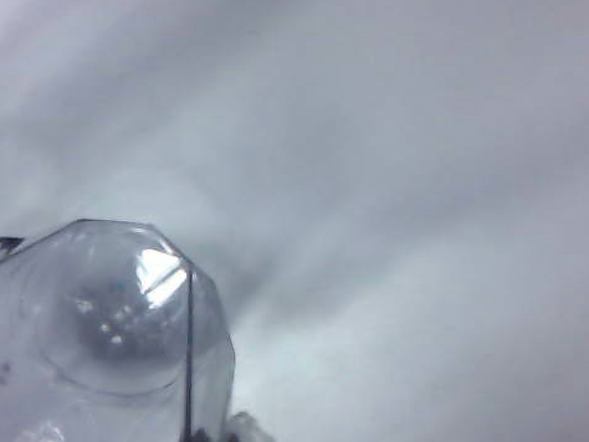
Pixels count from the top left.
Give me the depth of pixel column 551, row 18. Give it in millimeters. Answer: 165
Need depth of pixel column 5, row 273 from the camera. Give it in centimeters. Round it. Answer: 17
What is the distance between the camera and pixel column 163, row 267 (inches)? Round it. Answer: 7
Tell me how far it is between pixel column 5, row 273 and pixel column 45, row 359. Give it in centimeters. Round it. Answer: 3
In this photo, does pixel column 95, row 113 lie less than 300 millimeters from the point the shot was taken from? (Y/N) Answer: Y.
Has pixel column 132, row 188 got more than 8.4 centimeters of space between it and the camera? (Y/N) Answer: Y.
